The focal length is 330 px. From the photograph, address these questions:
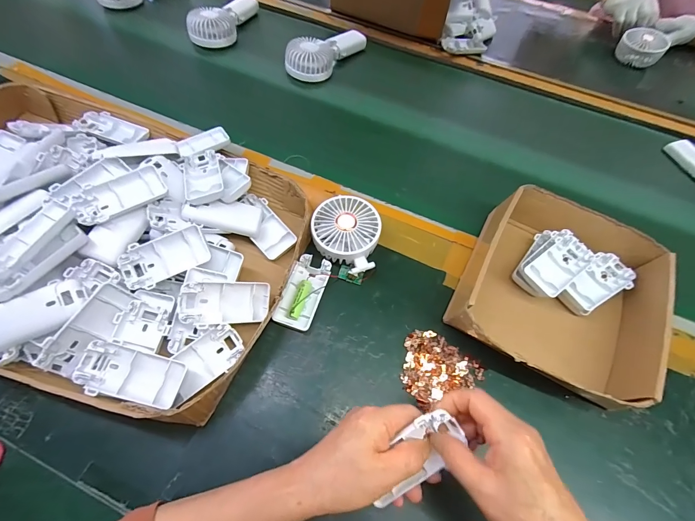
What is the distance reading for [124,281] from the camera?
362 mm

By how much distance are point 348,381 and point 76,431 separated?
0.274 meters

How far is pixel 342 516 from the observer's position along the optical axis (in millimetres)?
301

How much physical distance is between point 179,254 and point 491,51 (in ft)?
3.224

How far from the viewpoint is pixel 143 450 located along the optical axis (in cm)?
31.9

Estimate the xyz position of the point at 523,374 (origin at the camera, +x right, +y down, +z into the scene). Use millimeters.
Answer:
(202, 130, 378)

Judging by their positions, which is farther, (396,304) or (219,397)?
(396,304)

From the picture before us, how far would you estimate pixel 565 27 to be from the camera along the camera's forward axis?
0.825 metres

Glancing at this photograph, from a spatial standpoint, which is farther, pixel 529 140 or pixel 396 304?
pixel 529 140

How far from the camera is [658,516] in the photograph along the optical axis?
317 millimetres

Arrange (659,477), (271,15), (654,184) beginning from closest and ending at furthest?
(659,477) → (654,184) → (271,15)

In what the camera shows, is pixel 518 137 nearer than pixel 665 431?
No

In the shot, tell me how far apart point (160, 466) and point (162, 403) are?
0.058 m

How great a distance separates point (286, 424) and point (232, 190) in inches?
11.01

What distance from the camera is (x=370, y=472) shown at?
24.4cm

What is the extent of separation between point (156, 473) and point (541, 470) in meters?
0.330

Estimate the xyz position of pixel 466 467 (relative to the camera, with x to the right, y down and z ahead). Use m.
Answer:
(0.089, 0.154, 0.246)

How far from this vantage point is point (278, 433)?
0.339m

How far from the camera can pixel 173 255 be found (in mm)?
375

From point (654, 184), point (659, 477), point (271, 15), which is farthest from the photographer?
point (271, 15)

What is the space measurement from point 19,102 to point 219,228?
0.390 m

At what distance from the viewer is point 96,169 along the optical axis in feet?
1.290

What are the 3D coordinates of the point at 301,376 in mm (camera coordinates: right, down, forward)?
(-51, 129, 366)
